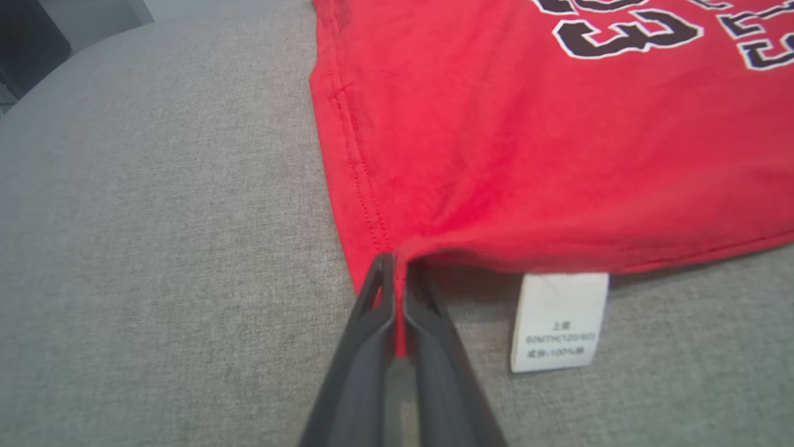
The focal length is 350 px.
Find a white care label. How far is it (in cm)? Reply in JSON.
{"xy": [563, 298], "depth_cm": 10.3}
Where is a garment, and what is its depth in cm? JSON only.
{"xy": [588, 117], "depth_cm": 15.4}
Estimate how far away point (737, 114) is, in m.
0.146
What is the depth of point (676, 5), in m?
0.202
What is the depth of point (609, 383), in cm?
10.6
